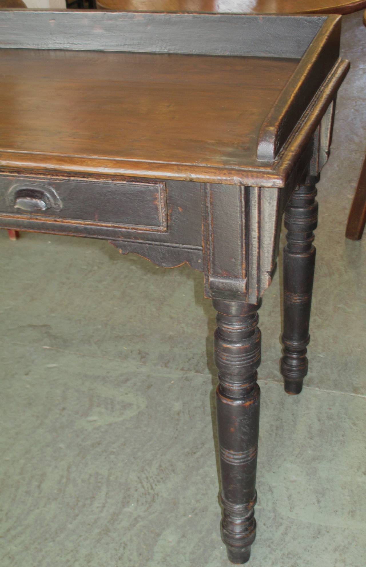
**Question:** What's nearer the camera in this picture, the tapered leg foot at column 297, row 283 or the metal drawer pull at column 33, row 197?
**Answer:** The metal drawer pull.

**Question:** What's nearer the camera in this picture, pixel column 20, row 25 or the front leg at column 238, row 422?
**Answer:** The front leg at column 238, row 422.

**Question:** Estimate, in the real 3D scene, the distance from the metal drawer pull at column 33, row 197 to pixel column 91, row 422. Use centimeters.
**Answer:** 81.6 cm.

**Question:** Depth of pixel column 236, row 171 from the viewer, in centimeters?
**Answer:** 146.9 cm.

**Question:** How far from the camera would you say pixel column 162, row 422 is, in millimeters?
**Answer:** 2287 mm.

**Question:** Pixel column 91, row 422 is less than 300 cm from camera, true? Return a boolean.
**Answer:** True

